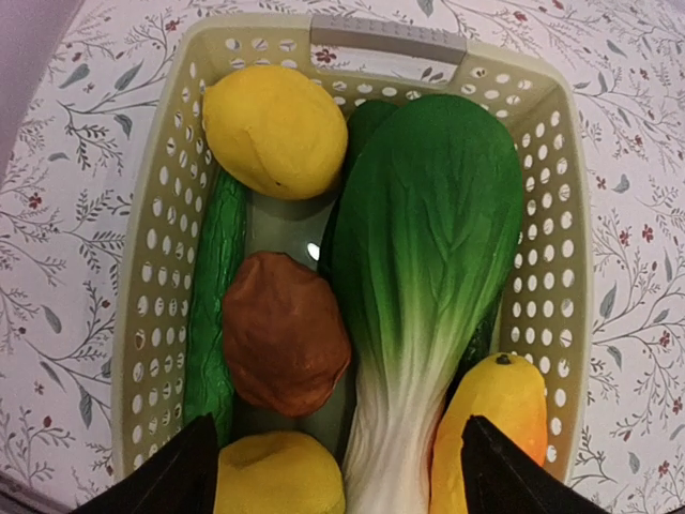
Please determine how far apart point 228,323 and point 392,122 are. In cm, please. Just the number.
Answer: 12.2
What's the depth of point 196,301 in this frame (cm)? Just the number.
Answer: 19.0
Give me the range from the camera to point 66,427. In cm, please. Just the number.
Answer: 19.0
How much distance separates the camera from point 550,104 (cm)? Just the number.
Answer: 17.0
